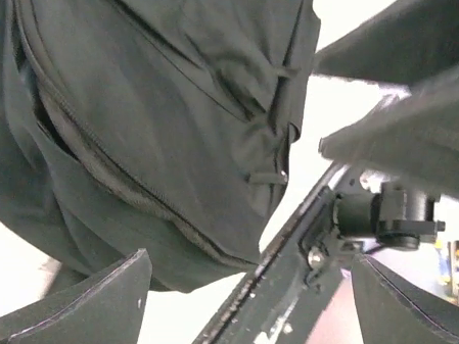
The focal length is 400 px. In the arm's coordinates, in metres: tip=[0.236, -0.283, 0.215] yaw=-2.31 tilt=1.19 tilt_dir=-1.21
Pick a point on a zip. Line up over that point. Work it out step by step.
Zip: pixel (43, 77)
Going straight down, the gripper lands at: (87, 258)
Gap right in the picture ≈ -0.044 m
Gap up in the picture ≈ 0.084 m
Picture right, in the arm's axes = (cos(yaw), sin(yaw)) = (cos(-2.31), sin(-2.31)) = (-0.674, -0.739)
Picture up, in the arm's axes = (-sin(yaw), cos(yaw)) = (0.739, -0.674)
Move = gap right · picture right + gap up · picture up = -0.044 · (-0.674, -0.739) + 0.084 · (0.739, -0.674) = (0.092, -0.024) m
New position = tip + move = (0.236, -0.283) + (0.092, -0.024) = (0.328, -0.307) m
Distance to move = √(0.092² + (-0.024)²) = 0.095 m
Lined up before the move (within 0.02 m)? 0.095 ≥ 0.02, so no
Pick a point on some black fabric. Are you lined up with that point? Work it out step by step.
Black fabric: pixel (132, 94)
Going straight down, the gripper lands at: (87, 258)
Gap right in the picture ≈ 0.001 m
Gap up in the picture ≈ 0.090 m
Picture right, in the arm's axes = (cos(yaw), sin(yaw)) = (cos(-2.31), sin(-2.31)) = (-0.674, -0.739)
Picture up, in the arm's axes = (-sin(yaw), cos(yaw)) = (0.739, -0.674)
Move = gap right · picture right + gap up · picture up = 0.001 · (-0.674, -0.739) + 0.090 · (0.739, -0.674) = (0.066, -0.061) m
New position = tip + move = (0.236, -0.283) + (0.066, -0.061) = (0.302, -0.344) m
Distance to move = √(0.066² + (-0.061)²) = 0.090 m
Lined up (within 0.02 m)? 0.090 ≥ 0.02, so no
